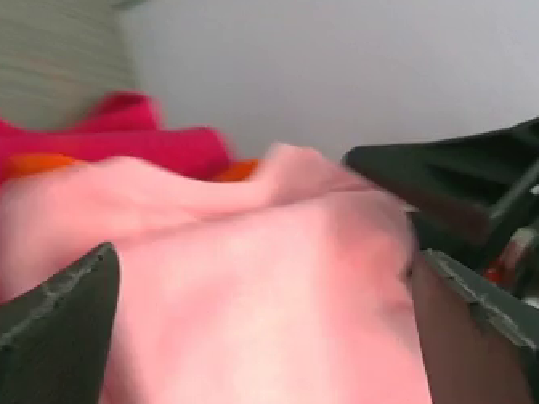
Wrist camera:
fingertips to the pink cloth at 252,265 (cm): 8
